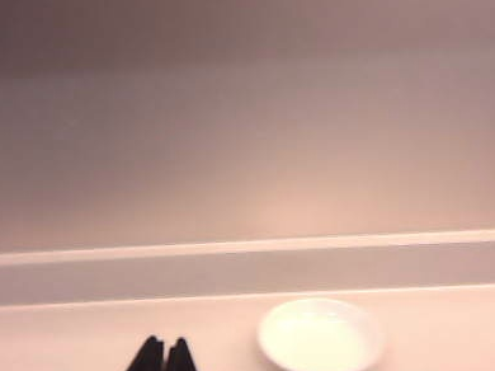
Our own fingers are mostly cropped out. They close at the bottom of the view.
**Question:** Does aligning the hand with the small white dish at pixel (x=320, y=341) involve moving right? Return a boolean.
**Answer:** True

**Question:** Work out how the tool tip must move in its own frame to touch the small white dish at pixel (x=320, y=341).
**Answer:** Right 87 mm, down 326 mm, forward 272 mm

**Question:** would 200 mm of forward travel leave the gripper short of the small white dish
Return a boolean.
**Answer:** True

